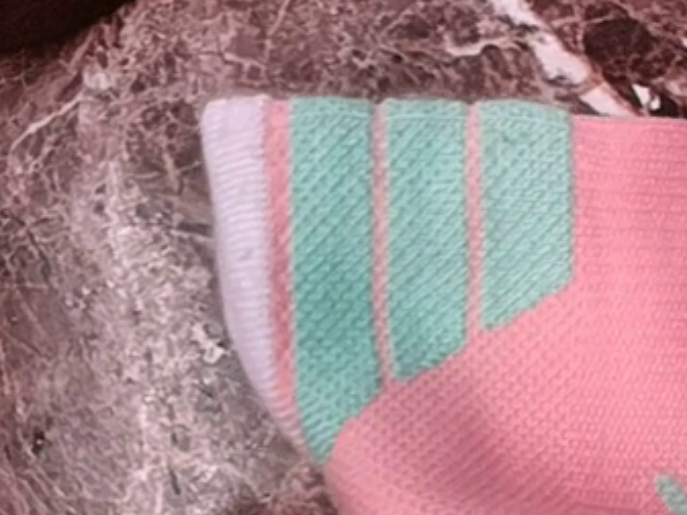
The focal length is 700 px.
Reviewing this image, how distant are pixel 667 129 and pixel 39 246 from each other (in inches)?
4.57

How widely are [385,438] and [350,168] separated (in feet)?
0.120

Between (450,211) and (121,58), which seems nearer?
(450,211)

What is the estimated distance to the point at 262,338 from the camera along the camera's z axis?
94 millimetres

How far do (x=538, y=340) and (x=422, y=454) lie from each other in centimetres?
2.2

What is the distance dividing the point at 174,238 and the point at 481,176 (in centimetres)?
5.9

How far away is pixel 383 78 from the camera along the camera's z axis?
0.126m

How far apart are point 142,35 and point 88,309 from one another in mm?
59

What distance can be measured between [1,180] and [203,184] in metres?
0.049

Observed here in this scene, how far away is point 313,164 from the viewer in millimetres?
96

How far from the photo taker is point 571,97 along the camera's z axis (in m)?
0.118

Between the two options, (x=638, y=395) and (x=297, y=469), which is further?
(x=297, y=469)

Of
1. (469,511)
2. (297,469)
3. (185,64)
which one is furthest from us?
(185,64)

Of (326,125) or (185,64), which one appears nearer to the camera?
(326,125)

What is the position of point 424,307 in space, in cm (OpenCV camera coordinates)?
(1.1, 0.7, 9.4)

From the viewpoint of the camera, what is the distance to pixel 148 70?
0.137 m

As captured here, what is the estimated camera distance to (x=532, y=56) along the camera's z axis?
121 millimetres

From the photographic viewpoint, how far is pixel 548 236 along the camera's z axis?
94mm

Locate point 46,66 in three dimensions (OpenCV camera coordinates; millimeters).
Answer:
(-66, -45, 145)

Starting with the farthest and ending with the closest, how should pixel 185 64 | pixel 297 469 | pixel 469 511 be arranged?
1. pixel 185 64
2. pixel 297 469
3. pixel 469 511

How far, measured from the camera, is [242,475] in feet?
0.369

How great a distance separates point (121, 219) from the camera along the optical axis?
5.11 inches

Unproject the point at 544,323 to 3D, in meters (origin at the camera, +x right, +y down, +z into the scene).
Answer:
(0.027, 0.009, 0.092)
